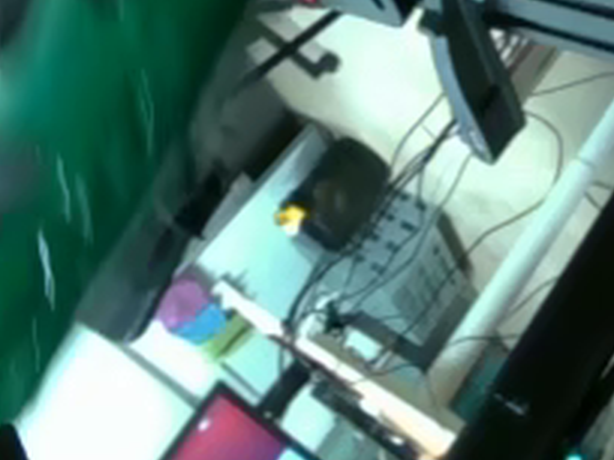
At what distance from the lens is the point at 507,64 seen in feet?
1.30

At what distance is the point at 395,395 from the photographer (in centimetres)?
153.7

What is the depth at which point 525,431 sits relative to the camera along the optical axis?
259 mm

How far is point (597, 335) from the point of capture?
0.878 feet

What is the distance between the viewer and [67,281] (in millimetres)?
153

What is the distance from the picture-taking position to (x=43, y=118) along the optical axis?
152 millimetres

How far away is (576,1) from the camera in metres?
0.34
